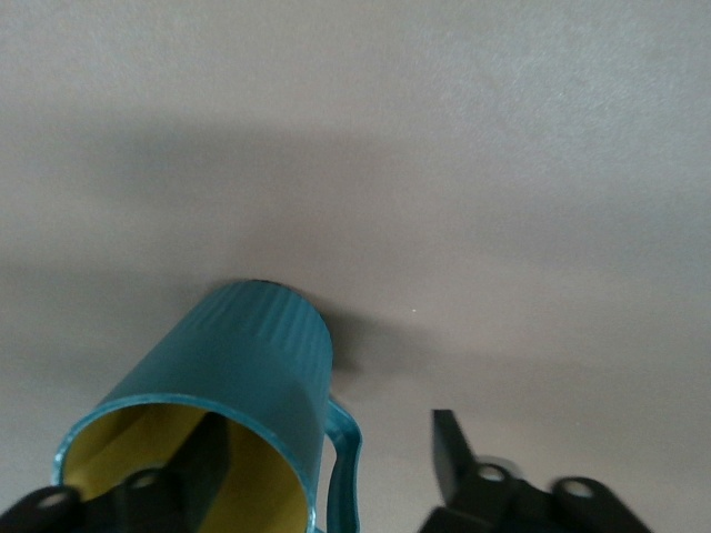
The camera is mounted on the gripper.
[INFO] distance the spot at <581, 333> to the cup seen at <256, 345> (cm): 15.2
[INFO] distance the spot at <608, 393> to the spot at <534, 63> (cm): 16.1
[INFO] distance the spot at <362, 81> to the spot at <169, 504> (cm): 15.4
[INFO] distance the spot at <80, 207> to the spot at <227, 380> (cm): 12.6
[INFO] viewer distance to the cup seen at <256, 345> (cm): 14.5
